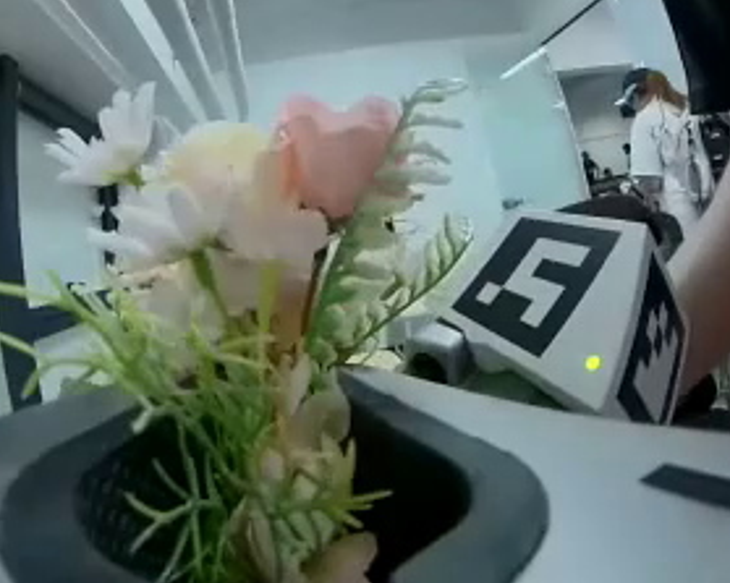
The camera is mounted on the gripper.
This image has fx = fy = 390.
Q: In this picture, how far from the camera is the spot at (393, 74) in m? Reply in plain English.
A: That's 3.06 meters.
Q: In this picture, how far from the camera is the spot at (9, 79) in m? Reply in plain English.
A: That's 0.82 meters.
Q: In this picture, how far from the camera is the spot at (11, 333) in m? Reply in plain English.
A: That's 0.92 meters.
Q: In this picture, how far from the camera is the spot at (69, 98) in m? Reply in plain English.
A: That's 1.19 meters.
